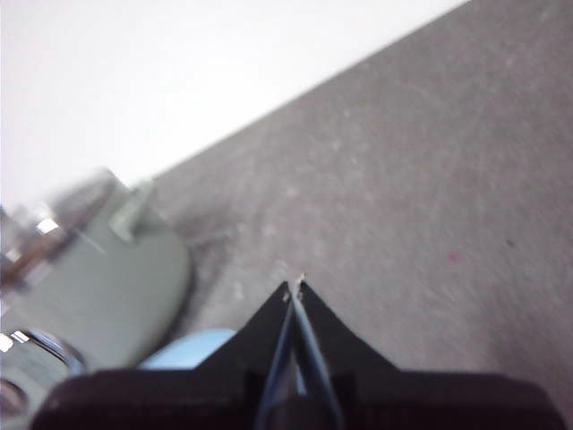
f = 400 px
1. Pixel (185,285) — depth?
Estimated at 16.1 in.
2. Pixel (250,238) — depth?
Estimated at 18.0 in.
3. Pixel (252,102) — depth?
Estimated at 30.5 in.
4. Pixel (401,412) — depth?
Estimated at 2.1 in.
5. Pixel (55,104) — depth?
Estimated at 32.0 in.
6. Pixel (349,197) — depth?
Estimated at 16.0 in.
